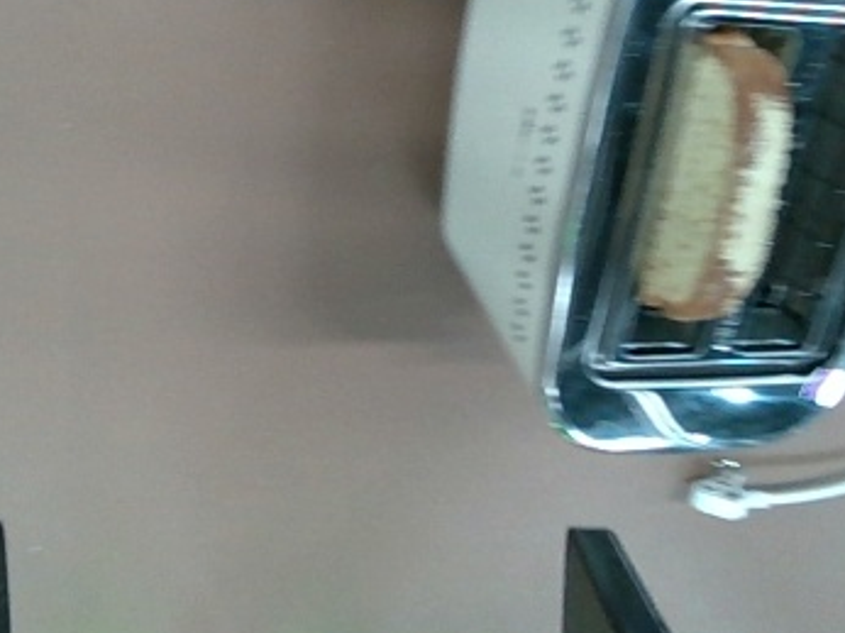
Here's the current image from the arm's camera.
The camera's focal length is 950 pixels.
Width across the bread, please. Measure in millimetres.
around 47 millimeters
The bread — real length? Measure in millimetres.
around 104 millimeters
